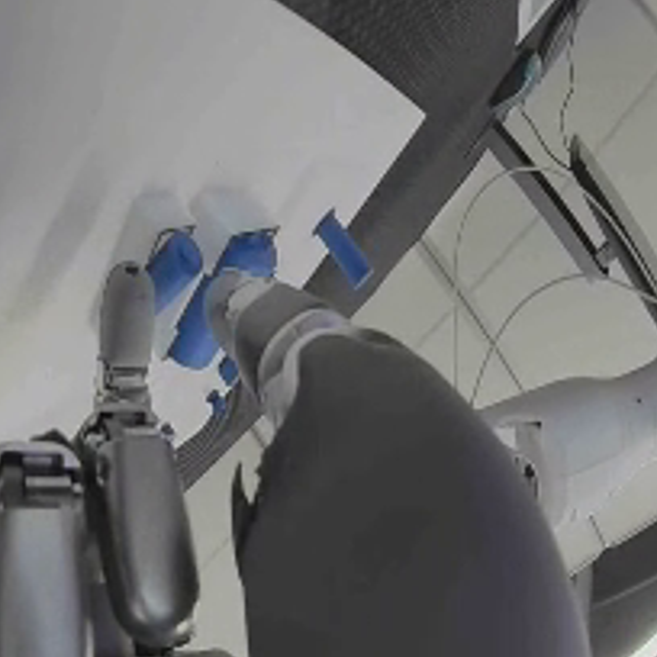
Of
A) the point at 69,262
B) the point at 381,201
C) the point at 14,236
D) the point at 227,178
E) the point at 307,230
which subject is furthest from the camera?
the point at 381,201

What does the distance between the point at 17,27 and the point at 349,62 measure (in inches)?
6.06

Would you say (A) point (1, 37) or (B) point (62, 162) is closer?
(A) point (1, 37)

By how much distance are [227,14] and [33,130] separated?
0.199 ft

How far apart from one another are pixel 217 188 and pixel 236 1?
0.218 feet

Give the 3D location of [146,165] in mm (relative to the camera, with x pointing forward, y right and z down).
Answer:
(123, -54, -42)

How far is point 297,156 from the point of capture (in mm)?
209

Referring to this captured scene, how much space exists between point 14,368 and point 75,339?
0.093 feet

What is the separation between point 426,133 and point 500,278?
1.13 meters

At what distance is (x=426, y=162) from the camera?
520 millimetres

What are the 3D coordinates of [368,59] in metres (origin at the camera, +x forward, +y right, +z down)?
(0.208, 0.025, -0.107)

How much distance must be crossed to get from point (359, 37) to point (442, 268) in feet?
4.25

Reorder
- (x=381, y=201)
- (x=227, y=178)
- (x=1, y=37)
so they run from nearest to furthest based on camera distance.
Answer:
(x=1, y=37) < (x=227, y=178) < (x=381, y=201)

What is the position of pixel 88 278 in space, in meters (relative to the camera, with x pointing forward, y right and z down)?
(0.132, -0.081, -0.016)

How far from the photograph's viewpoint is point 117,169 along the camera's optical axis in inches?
4.43

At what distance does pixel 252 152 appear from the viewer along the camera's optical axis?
17.2 centimetres

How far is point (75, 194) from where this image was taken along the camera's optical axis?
104 mm

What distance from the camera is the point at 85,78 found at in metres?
0.09

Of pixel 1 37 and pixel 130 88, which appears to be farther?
pixel 130 88

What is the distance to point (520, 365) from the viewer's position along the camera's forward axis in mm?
1498

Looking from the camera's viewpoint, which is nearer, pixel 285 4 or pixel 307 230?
pixel 285 4

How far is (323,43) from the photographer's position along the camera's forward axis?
0.16 m

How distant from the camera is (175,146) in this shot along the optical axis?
129 millimetres
